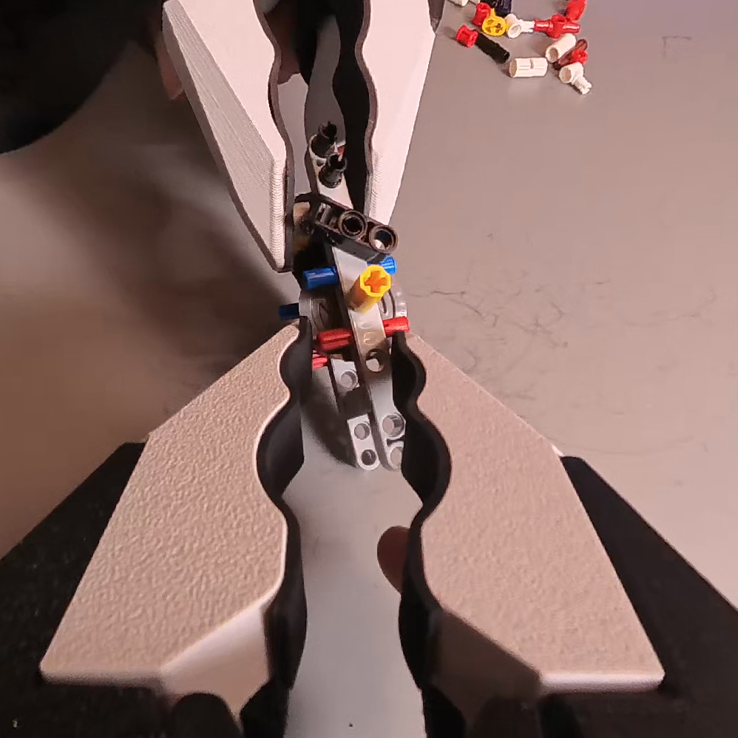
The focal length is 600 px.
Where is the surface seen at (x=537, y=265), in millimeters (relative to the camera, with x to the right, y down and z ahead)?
(65, -40, 234)

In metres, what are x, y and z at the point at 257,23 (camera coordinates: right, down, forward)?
(-0.027, -0.083, 0.145)

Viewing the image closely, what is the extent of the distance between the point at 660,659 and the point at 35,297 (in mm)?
203

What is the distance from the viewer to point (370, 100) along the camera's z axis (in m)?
0.152

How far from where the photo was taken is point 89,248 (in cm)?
21.1

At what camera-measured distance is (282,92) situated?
27.2 cm

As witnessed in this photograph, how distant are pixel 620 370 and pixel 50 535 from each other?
19.1 centimetres

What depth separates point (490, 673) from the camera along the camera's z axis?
67mm

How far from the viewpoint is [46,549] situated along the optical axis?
76 mm

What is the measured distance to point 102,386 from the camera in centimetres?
18.5

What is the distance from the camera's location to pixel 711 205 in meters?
0.264

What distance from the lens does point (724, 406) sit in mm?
212

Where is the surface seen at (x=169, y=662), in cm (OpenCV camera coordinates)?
(-2.1, 3.2, 6.3)

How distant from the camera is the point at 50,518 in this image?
8.0 cm
